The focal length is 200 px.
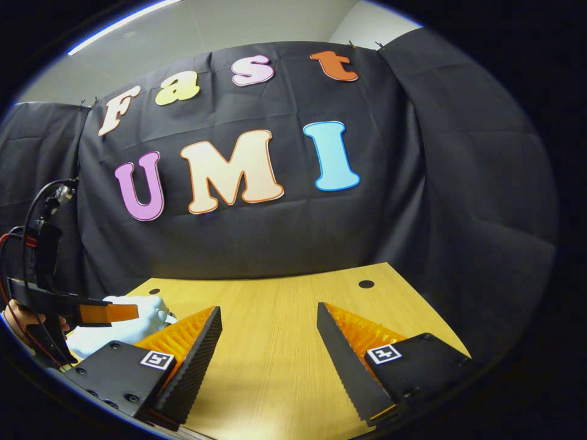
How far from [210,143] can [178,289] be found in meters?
0.73

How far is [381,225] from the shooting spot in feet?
2.49

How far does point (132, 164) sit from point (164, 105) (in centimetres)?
37.7

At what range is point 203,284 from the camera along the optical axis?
0.75 metres

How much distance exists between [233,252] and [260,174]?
1.199ft

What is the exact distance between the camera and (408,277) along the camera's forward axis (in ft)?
2.65

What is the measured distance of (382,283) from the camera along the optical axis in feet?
2.04

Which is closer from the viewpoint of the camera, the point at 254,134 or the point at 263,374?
the point at 263,374

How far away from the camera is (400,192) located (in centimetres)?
73.4

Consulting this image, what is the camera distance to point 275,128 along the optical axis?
70.8 centimetres

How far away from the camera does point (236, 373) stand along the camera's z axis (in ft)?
0.98

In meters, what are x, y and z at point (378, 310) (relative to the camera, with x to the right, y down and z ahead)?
(0.260, 0.295, 0.484)

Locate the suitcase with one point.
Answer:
(120, 327)

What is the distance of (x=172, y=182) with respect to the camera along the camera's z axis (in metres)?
0.69

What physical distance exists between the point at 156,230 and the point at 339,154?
856 mm

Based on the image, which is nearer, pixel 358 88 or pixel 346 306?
pixel 346 306

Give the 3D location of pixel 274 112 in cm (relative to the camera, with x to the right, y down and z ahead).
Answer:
(-6.1, -51.1, 70.2)

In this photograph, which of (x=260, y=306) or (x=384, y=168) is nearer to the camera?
(x=260, y=306)
